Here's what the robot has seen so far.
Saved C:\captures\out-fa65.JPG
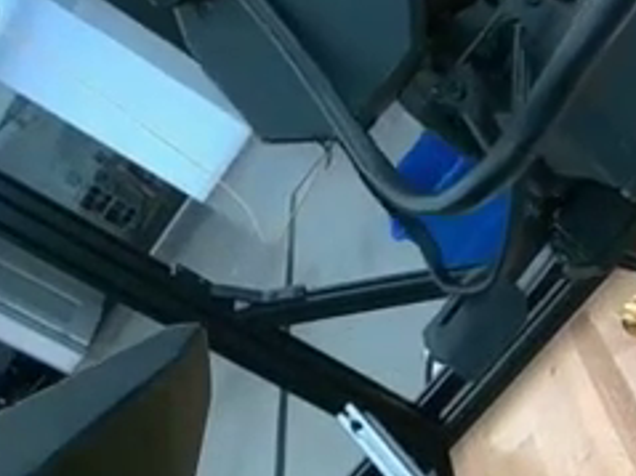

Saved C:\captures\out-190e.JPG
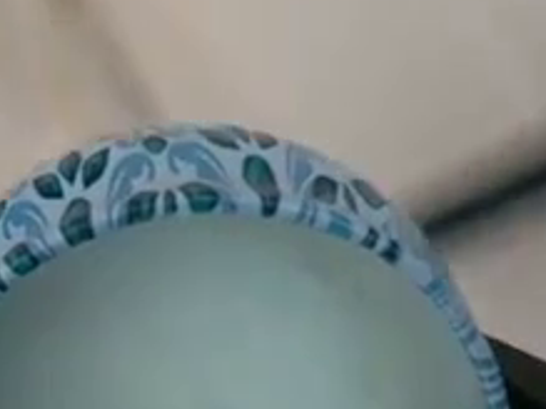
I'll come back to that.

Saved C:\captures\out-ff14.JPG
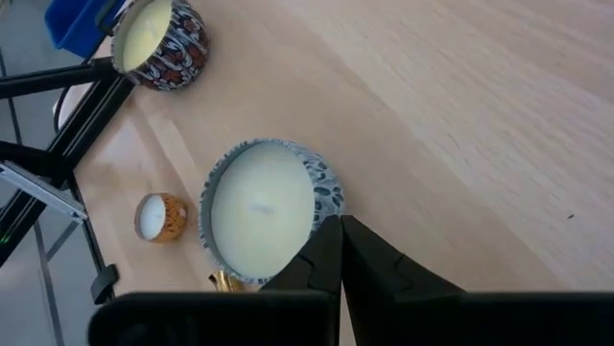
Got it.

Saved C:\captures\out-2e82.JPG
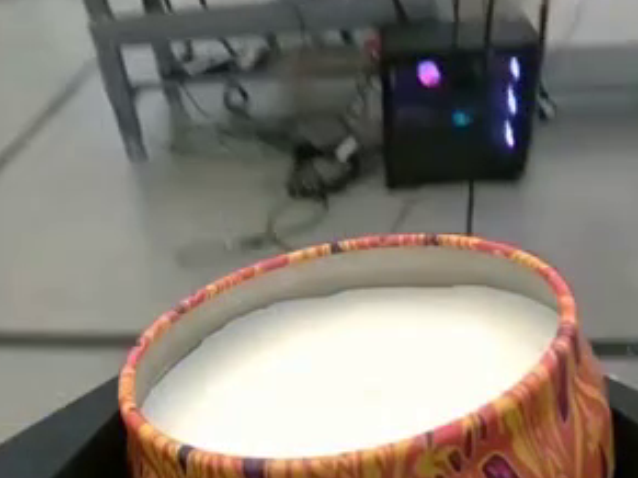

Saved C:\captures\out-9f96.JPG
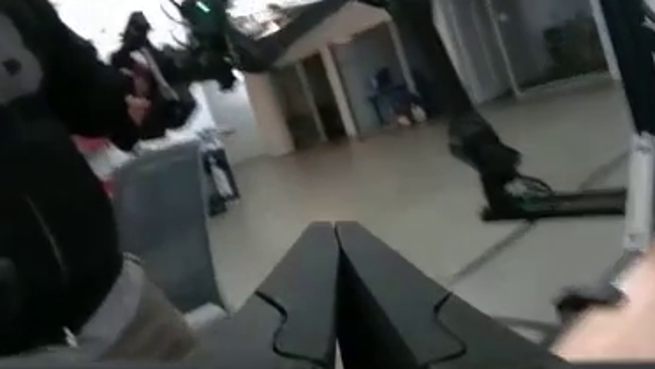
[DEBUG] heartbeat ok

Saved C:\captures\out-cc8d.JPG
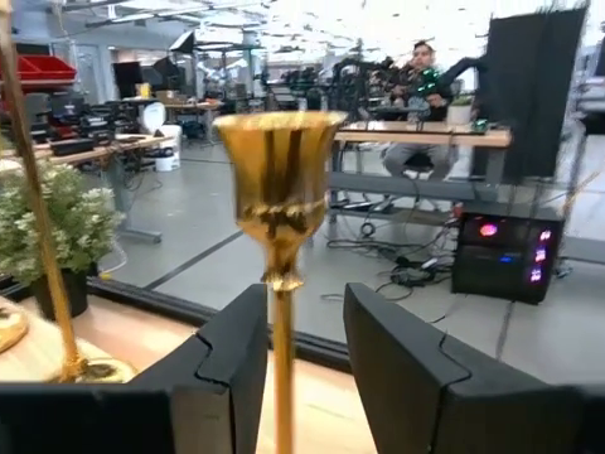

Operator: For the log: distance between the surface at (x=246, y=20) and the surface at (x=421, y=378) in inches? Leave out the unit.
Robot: 222.7
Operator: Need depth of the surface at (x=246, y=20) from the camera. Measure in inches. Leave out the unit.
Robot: 198.5
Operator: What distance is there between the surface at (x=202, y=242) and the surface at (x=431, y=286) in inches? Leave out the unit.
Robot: 66.5
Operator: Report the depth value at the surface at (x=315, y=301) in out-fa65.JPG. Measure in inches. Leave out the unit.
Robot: 27.9
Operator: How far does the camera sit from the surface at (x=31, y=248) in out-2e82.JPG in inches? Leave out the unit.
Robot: 90.5
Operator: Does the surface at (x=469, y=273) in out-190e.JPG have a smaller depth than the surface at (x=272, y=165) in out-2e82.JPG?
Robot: Yep.
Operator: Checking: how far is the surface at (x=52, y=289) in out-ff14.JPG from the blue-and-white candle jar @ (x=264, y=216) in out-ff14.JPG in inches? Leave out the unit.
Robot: 101.4
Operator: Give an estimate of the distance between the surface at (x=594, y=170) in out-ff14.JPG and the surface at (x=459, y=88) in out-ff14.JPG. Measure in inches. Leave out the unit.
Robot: 2.2
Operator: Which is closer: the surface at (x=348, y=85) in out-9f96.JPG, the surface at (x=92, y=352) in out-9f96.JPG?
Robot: surface at (x=92, y=352) in out-9f96.JPG
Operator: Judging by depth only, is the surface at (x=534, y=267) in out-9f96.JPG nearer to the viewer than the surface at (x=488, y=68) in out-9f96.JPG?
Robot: Yep.
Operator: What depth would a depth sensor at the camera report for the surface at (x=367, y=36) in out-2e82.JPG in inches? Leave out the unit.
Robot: 100.9
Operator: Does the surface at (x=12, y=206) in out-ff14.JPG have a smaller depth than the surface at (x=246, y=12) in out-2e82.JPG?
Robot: Yep.
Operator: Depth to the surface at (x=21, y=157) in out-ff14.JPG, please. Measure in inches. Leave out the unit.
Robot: 19.1
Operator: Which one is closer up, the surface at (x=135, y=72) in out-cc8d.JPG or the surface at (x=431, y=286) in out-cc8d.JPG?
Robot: surface at (x=431, y=286) in out-cc8d.JPG
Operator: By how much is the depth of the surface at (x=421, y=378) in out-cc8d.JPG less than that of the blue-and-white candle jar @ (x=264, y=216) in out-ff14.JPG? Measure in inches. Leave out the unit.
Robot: 2.7
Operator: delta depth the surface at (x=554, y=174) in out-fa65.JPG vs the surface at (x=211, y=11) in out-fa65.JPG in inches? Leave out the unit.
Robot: 1.5
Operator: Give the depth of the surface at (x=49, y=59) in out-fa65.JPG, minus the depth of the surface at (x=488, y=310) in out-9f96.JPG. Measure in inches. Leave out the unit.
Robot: 97.6
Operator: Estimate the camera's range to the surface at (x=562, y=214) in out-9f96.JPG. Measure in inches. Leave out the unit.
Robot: 34.3
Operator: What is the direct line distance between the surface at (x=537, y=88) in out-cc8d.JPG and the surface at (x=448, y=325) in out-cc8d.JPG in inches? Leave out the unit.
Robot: 79.2
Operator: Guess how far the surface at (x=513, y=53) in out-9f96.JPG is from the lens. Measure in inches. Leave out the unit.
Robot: 218.4
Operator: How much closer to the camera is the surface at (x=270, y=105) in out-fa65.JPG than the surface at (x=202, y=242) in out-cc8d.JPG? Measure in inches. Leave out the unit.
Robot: 114.4
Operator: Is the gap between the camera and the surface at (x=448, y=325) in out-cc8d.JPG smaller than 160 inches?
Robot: Yep.
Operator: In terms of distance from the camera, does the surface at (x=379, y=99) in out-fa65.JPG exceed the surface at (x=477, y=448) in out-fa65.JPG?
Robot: Nope.
